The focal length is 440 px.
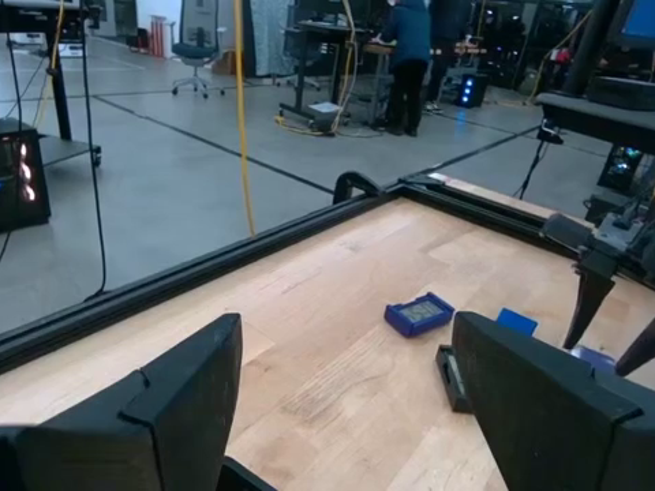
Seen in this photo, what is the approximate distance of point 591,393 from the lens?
66mm

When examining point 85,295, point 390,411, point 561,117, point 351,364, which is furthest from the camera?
point 85,295

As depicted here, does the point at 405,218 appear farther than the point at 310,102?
No

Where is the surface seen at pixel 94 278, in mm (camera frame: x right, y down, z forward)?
(-1006, 144, 1854)

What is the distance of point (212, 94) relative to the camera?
17.414 feet

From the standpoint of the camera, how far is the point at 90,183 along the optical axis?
9.007 ft

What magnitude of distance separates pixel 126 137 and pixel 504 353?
4.029 m

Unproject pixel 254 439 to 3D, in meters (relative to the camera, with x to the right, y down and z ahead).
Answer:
(-0.050, 0.133, 0.297)

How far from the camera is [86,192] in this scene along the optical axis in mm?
2613

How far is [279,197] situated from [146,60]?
4540 mm

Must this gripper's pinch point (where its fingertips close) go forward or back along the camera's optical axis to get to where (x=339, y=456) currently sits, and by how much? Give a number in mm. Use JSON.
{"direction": "forward", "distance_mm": 185}

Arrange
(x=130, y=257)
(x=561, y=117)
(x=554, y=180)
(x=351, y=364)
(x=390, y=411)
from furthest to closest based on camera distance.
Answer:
(x=554, y=180), (x=130, y=257), (x=561, y=117), (x=351, y=364), (x=390, y=411)

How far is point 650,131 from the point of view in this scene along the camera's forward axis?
0.895 m

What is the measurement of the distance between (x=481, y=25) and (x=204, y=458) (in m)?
5.894

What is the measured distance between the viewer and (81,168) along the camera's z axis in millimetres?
2929

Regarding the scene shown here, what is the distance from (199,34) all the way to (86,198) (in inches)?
133.71

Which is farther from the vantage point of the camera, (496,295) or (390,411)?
(496,295)

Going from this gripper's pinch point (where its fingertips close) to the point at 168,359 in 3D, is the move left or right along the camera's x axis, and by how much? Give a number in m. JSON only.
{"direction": "left", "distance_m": 0.033}

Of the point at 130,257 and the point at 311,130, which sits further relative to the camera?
the point at 311,130

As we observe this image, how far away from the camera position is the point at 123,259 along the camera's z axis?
1998mm

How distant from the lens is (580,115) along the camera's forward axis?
100.7 cm

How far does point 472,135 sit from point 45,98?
13.557ft

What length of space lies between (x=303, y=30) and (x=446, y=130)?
6.522ft

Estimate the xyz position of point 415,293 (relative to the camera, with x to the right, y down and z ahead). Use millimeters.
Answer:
(95, 53, 485)

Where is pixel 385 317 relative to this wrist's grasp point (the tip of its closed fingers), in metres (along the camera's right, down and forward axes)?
(0.051, 0.049, 0.323)

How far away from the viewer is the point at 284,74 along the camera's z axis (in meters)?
5.685

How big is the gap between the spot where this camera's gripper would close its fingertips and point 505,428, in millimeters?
41
